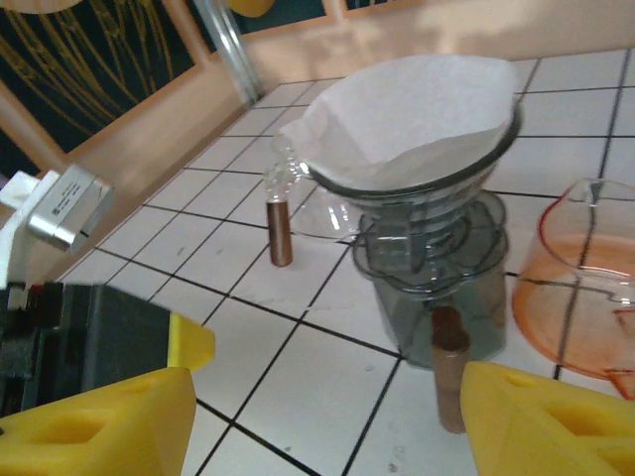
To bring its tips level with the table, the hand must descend 7 in.
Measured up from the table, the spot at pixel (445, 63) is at 7 in.
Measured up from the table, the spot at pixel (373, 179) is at 7 in.
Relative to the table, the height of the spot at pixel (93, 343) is 7 in.
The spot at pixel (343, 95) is 7 in above the table.
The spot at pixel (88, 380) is 6 in above the table.
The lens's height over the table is 11 in.
